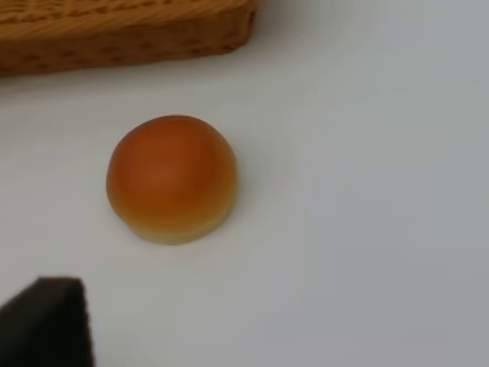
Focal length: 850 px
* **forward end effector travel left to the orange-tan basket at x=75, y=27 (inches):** 14.0
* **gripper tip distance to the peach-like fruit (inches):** 12.5
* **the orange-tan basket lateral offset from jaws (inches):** 6.3 to the left
